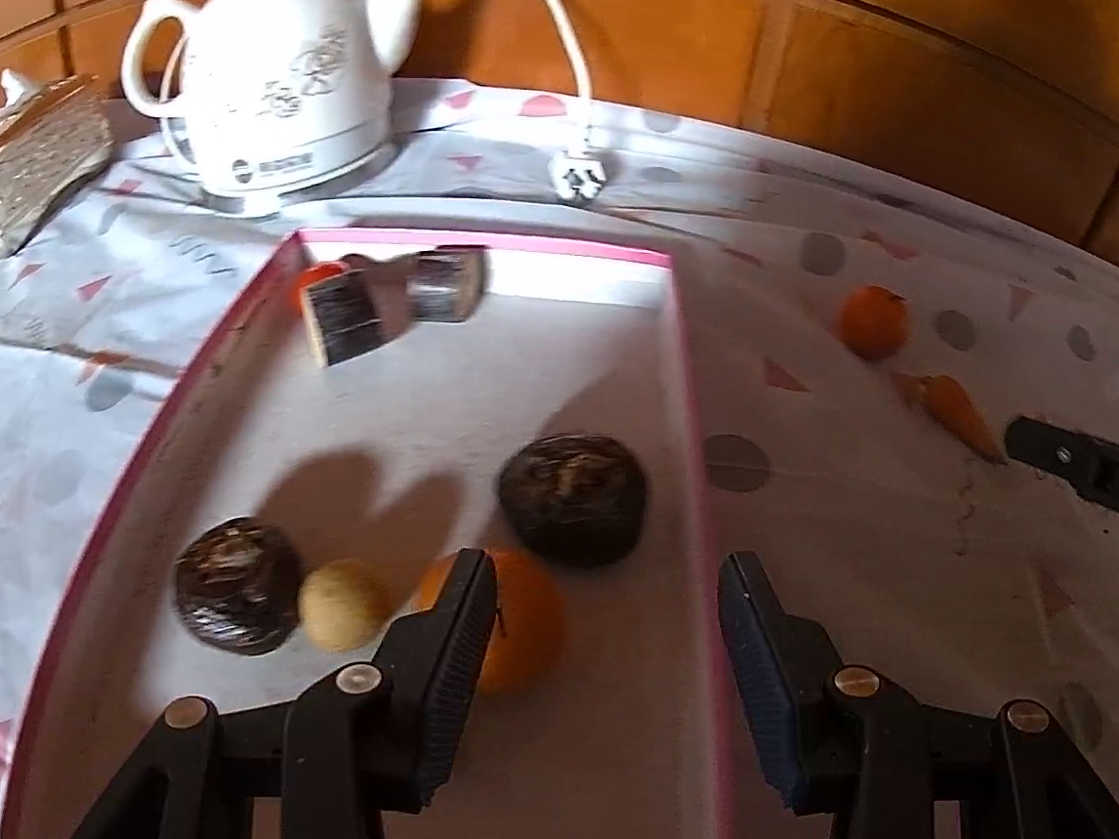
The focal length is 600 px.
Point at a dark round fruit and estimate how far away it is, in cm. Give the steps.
Pixel: (573, 493)
Edge pixels: (499, 501), (646, 501)
Apparent size = 646 − 499 = 147 px
Real size ≈ 4.5 cm
Depth = focal length × real size ÷ apparent size = 600 × 4.5 ÷ 147 = 18.4 cm
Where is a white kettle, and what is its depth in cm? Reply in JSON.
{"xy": [292, 53], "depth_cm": 27.0}
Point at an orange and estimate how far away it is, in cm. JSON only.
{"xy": [872, 326], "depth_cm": 28.1}
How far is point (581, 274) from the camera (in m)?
0.273
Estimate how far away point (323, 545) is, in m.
0.175
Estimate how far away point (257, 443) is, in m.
0.198
